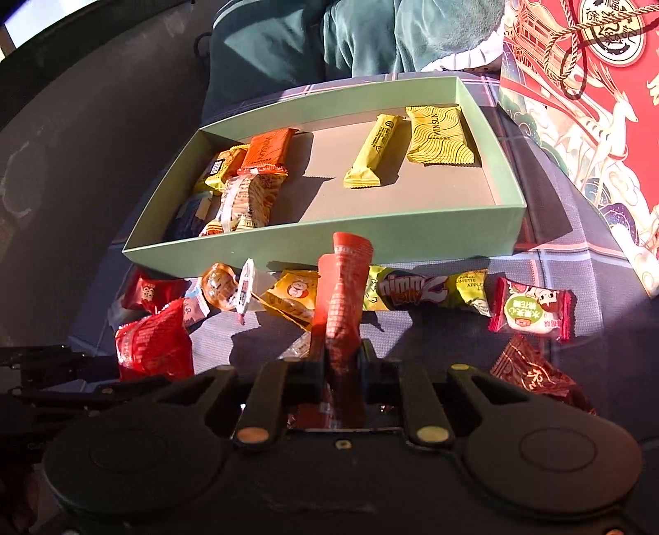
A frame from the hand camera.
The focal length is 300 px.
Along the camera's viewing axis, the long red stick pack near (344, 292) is 13cm out.
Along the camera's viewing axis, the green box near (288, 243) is 24cm out.
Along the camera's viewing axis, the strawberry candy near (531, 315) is 18cm out.
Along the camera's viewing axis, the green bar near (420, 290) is 21cm out.
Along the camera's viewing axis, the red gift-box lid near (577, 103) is 20cm out.
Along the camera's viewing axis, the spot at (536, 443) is 5cm out.
